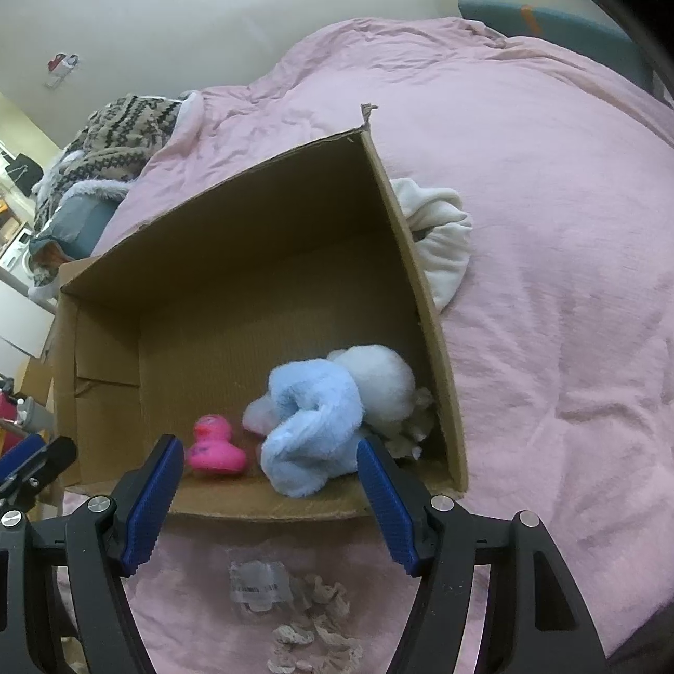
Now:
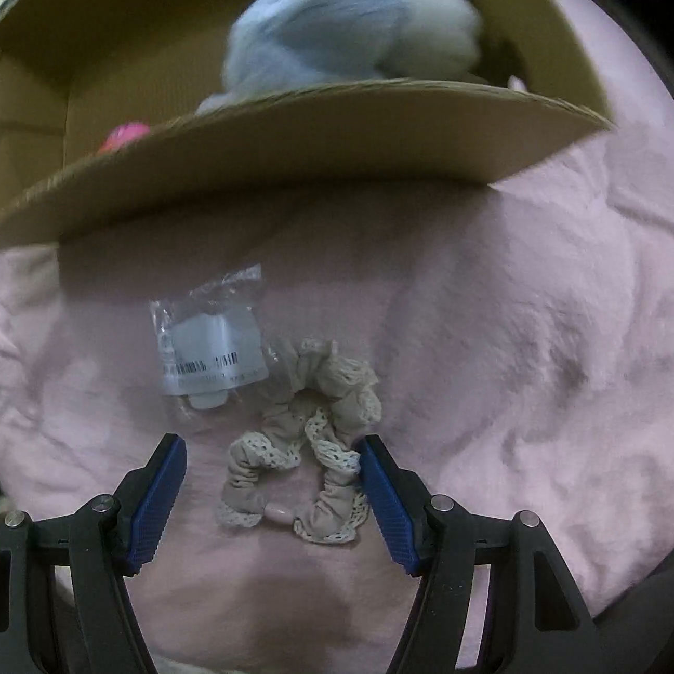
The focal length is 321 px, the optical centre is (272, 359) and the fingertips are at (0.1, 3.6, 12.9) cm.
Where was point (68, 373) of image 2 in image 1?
[159, 576]
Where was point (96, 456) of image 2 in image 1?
[182, 630]
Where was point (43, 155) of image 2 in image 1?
[125, 405]
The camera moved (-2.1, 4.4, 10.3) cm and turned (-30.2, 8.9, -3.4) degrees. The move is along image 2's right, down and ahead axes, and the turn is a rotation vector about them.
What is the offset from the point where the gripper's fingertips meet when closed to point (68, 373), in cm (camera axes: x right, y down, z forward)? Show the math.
Match in image 1: (159, 576)
Lens distortion: too large to triangulate
Depth ≈ 16.8 cm
Right of the camera ≈ -12.6 cm
Down from the camera ≈ 0.9 cm
Offset = (right, down, depth) − fingertips = (-12.6, 0.9, 16.8) − (0.1, 3.6, 12.9) = (-12.7, -2.7, 3.9) cm
Would the fingertips close on that exact spot? no
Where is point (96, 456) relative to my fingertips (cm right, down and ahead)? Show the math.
Match in image 1: (182, 630)
Lens distortion: too large to triangulate
Depth ≈ 15.7 cm
Right of the camera ≈ -10.0 cm
Down from the camera ≈ 5.5 cm
Offset = (right, down, depth) − fingertips = (-10.0, 5.5, 15.7) − (0.1, 3.6, 12.9) = (-10.1, 1.9, 2.8) cm
Would the fingertips close on that exact spot? no
